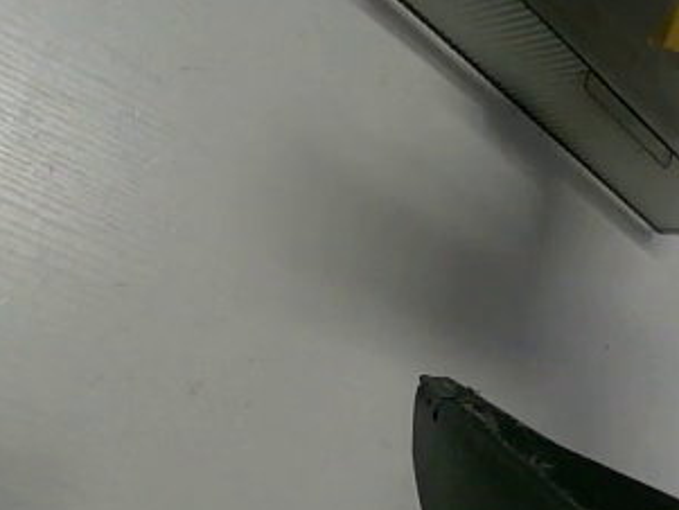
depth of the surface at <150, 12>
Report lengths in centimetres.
about 30.9 centimetres
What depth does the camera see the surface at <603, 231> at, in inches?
about 19.0 inches
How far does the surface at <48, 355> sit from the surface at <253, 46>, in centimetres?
about 13.9 centimetres
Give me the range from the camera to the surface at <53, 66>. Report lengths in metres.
about 0.286 metres
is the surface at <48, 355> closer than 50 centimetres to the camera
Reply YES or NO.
YES
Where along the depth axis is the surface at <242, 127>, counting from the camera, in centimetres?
about 33.5 centimetres
